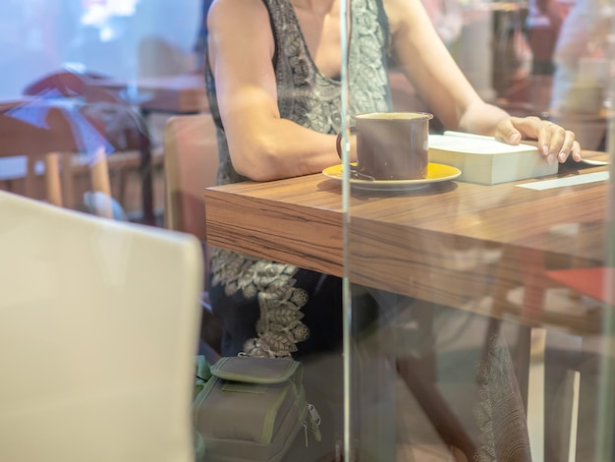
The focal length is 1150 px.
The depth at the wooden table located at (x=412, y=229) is 4ft.
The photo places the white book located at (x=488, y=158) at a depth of 4ft.
